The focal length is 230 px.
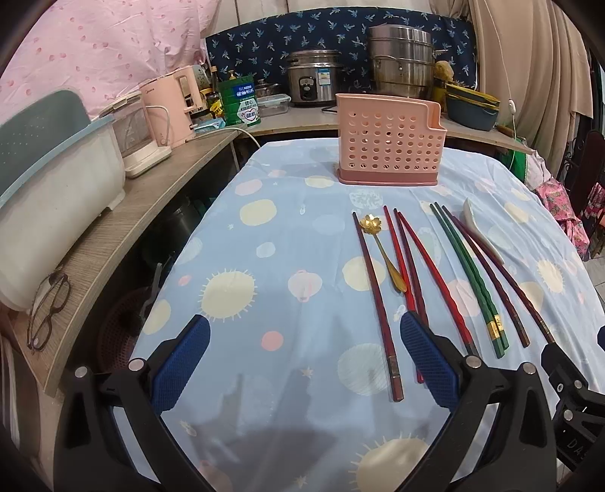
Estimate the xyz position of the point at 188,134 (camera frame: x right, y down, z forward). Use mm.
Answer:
(-357, -347, 605)

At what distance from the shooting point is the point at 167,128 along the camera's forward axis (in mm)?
526

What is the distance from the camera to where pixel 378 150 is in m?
0.328

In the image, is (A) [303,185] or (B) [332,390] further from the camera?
(A) [303,185]

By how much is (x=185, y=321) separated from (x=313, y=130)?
0.610m

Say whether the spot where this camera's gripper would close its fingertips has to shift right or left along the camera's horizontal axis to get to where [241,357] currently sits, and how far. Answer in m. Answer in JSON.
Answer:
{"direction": "left", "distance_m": 0.053}

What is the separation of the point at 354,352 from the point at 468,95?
87.7cm

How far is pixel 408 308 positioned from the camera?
20.0 cm

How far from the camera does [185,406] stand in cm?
14.5

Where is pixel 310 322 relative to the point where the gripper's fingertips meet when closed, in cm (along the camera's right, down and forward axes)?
(0.7, 3.5, 7.2)

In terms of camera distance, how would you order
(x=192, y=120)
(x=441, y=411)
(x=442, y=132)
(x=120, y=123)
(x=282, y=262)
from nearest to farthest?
1. (x=441, y=411)
2. (x=282, y=262)
3. (x=442, y=132)
4. (x=120, y=123)
5. (x=192, y=120)

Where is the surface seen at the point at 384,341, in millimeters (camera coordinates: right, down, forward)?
(70, 82, 180)

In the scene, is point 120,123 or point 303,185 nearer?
point 303,185

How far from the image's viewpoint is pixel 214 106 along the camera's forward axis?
83.5 cm

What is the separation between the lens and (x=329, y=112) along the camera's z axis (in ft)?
2.406

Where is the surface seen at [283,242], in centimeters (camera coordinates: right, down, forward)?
(-2.5, -0.4, 28.2)

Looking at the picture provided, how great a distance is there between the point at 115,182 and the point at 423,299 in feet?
1.723

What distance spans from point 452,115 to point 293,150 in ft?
2.209

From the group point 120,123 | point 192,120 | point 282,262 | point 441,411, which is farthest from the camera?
point 192,120

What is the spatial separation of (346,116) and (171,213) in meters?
0.487

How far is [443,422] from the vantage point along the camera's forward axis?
11.6 centimetres

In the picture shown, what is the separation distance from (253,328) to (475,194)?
16.27 inches

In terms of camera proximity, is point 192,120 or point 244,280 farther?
point 192,120

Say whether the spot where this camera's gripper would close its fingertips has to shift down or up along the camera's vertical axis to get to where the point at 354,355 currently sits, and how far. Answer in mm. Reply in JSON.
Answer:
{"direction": "down", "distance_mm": 57}

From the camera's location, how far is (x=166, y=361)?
0.069 meters

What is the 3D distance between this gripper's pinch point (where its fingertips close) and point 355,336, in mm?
85

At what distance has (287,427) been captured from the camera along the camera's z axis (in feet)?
0.446
